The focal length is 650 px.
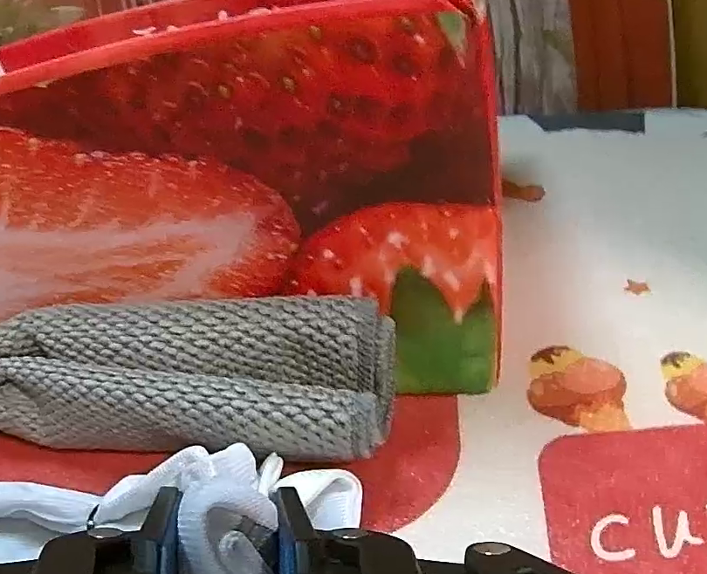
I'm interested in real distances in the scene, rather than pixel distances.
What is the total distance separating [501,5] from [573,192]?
0.996 ft

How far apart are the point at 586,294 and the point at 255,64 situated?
173mm

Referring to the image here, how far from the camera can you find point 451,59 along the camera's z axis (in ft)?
0.543

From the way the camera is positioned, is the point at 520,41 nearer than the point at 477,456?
No

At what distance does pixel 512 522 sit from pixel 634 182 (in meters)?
0.260

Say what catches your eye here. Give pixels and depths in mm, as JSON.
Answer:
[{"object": "red strawberry box", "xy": [171, 179], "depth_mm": 190}]

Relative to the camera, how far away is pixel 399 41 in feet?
0.537

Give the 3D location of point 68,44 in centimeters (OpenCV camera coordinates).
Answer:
(-18.3, -16.9, 38.7)

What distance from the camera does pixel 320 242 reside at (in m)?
0.198

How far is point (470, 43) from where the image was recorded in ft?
0.535

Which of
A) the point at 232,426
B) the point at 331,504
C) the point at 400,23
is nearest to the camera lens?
the point at 331,504

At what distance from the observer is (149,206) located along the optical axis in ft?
0.641

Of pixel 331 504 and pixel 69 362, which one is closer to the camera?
pixel 331 504

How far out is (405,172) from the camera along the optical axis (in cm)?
18.4

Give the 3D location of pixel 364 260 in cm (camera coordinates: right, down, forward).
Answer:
(0.3, -0.8, 20.0)

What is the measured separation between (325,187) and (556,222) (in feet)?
0.602

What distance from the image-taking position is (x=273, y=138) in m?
0.182

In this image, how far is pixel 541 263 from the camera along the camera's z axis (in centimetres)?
29.7
